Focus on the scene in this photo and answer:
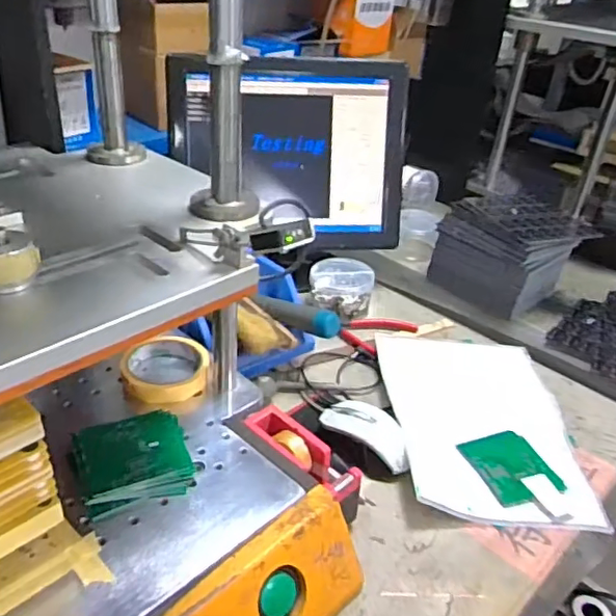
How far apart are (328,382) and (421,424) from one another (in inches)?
5.76

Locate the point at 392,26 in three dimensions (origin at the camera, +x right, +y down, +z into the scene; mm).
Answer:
(320, -1078, 2361)

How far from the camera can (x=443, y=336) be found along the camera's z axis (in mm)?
890

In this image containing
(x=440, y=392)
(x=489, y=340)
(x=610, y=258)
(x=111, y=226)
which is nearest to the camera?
(x=111, y=226)

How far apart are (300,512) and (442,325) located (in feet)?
1.545

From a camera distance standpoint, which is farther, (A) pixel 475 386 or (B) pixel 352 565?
(A) pixel 475 386

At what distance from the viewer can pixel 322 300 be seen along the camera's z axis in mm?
908

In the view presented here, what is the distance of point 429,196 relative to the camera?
123.0cm

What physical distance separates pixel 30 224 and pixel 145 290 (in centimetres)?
14.0

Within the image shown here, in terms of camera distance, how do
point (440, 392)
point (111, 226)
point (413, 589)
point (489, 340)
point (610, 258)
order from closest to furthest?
point (111, 226) → point (413, 589) → point (440, 392) → point (489, 340) → point (610, 258)

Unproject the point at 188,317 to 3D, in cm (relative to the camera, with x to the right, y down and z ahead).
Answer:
(-8.2, 0.7, 41.2)

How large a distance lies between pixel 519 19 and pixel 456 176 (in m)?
0.293

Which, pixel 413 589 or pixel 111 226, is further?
pixel 413 589

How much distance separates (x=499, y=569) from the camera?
0.564m

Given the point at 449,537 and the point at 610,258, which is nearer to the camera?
the point at 449,537

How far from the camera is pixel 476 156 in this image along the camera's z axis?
3.968ft

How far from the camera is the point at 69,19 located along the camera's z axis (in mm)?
663

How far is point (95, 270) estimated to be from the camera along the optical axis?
0.426 meters

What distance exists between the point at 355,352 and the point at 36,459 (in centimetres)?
49.9

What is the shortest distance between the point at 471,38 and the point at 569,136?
0.303 meters

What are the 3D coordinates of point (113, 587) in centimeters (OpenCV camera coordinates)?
(-14.2, 20.5, 43.1)

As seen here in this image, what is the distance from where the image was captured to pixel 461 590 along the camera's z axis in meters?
0.543

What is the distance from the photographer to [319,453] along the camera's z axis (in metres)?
0.579
